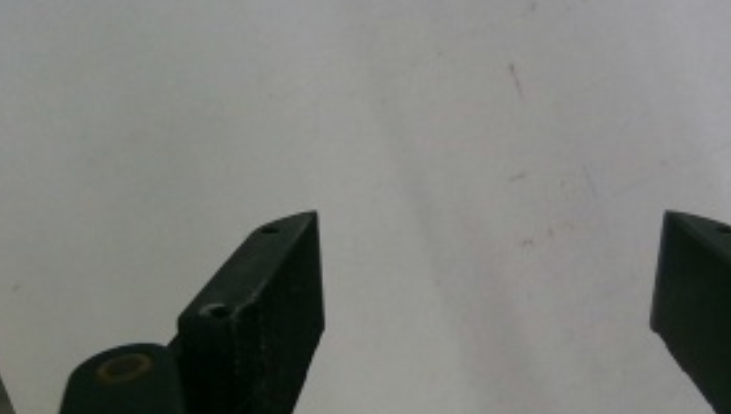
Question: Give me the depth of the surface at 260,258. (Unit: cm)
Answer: 8.7 centimetres.

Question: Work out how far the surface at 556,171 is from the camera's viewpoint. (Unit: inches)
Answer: 9.0 inches.

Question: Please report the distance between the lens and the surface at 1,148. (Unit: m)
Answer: 0.245 metres.

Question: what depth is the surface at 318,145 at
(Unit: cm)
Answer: 23.5 centimetres.

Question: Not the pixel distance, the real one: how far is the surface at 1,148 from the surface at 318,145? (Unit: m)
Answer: 0.125 metres.

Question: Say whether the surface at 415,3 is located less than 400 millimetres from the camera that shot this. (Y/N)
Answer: Y.

